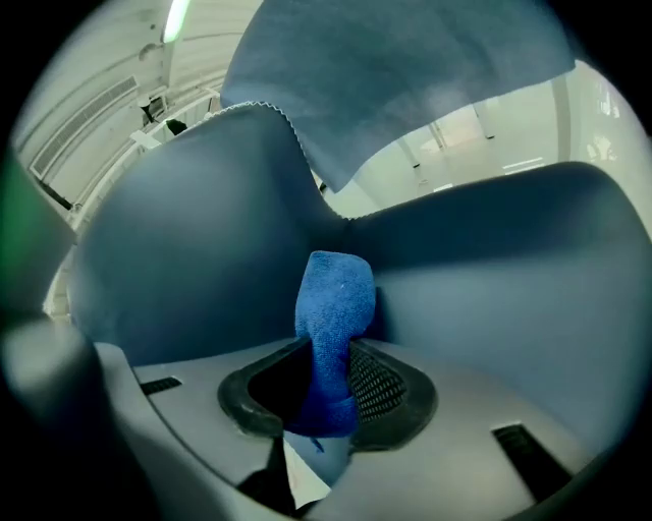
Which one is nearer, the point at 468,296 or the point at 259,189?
the point at 468,296

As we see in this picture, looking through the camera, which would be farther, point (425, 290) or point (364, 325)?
point (425, 290)

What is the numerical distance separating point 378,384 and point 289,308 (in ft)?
0.491

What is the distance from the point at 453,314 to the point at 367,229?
0.530ft

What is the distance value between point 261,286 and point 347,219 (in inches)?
7.24

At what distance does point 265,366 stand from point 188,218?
18.4 centimetres

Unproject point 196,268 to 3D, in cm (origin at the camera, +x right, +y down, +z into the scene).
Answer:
(-14.7, 0.8, 13.9)

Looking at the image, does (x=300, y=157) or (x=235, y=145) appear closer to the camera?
(x=235, y=145)

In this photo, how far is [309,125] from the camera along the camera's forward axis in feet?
0.739

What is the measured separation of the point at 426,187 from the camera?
0.697m

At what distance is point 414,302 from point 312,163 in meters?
0.308

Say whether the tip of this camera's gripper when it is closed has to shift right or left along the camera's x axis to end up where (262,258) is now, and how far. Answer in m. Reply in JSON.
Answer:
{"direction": "left", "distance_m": 0.075}

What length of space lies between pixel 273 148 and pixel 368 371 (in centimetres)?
26.1

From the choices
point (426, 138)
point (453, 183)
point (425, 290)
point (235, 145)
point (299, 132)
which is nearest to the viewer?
point (425, 290)

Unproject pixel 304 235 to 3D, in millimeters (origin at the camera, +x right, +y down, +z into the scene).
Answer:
(-35, -36, 215)

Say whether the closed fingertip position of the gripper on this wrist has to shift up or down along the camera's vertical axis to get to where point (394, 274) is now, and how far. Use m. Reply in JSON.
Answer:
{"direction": "up", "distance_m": 0.038}

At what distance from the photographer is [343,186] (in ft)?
1.040

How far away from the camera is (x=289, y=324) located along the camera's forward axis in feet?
0.621

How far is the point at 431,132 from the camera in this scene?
2.300 ft

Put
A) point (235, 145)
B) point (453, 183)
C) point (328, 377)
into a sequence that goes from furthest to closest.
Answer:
1. point (453, 183)
2. point (235, 145)
3. point (328, 377)

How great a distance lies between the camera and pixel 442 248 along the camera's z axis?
131 mm

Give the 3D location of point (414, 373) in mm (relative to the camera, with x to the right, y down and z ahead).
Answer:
(37, 49, 52)

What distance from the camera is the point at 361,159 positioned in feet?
0.894

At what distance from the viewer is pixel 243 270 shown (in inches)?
6.62

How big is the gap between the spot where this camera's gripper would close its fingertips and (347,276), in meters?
0.047

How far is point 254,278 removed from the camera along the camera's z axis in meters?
0.173

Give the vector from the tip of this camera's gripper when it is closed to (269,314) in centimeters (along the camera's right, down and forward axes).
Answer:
(-6.6, 1.5, 7.1)
